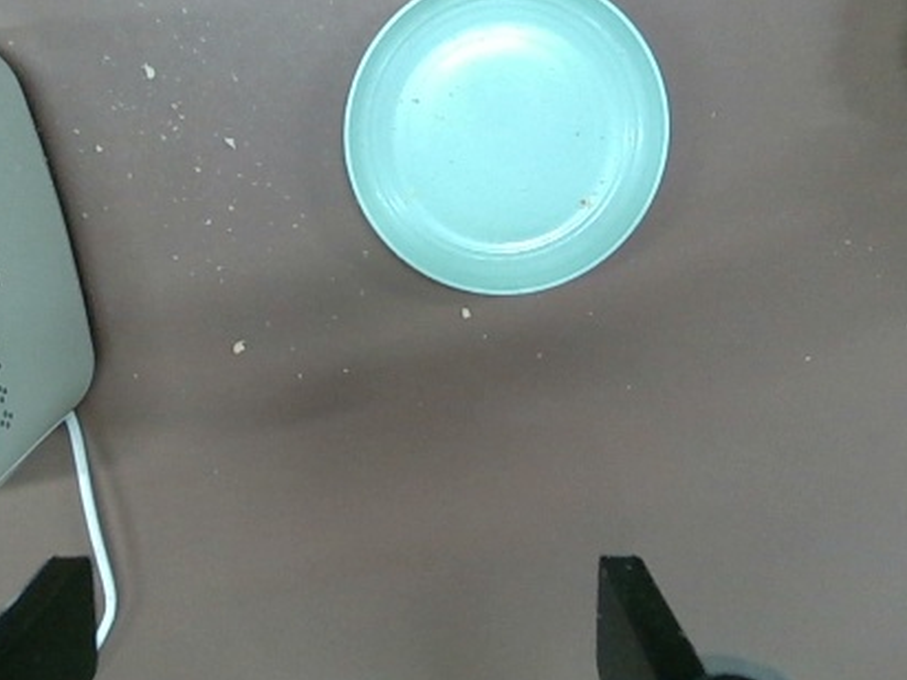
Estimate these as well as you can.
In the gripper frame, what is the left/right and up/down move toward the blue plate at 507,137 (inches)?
3.0 inches to the right, 4.0 inches up
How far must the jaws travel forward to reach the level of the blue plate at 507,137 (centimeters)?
38.5 centimeters
